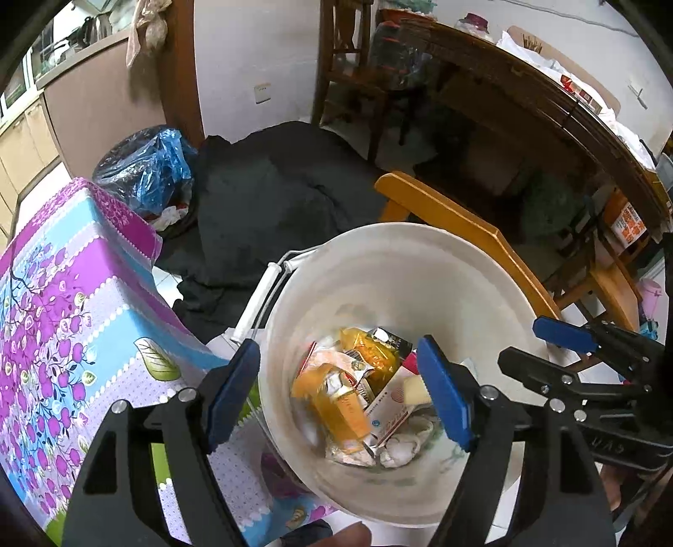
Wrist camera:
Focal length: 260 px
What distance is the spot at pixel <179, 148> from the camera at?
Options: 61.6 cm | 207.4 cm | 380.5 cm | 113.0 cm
61.6 cm
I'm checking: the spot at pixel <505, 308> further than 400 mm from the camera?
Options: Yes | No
No
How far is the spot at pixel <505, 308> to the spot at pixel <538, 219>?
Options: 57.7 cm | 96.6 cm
96.6 cm
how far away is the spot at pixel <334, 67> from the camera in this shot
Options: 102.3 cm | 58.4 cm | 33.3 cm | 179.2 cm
102.3 cm
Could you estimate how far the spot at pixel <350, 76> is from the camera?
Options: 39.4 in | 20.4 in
39.4 in
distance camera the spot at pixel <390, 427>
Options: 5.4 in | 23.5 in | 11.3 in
11.3 in
